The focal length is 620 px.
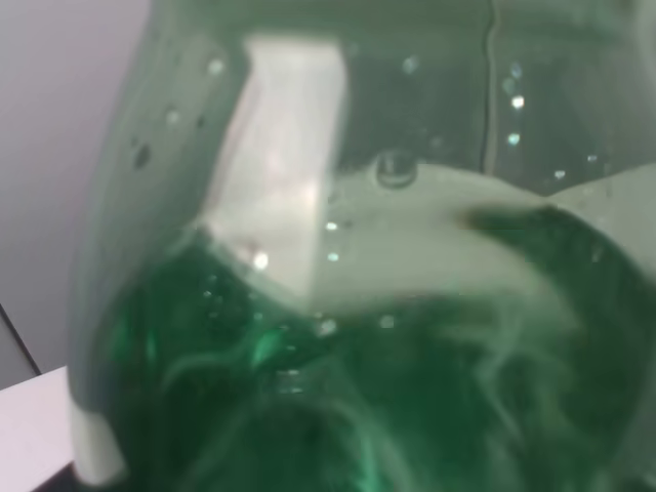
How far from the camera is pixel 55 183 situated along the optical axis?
0.392 m

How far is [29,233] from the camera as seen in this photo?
0.401m

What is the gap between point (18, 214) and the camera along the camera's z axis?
394 mm

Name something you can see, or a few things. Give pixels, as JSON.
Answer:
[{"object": "bottle", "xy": [390, 309]}]

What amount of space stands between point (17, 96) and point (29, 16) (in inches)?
1.80

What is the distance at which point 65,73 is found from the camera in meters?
0.368

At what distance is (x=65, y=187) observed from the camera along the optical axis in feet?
1.297

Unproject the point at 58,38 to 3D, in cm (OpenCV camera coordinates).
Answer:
(-15.3, -11.6, 35.9)

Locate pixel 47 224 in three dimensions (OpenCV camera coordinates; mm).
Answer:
(-178, -11, 402)

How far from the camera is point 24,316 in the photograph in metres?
0.418

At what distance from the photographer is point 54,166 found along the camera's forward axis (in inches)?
15.27

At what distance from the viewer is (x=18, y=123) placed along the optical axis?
0.369 metres
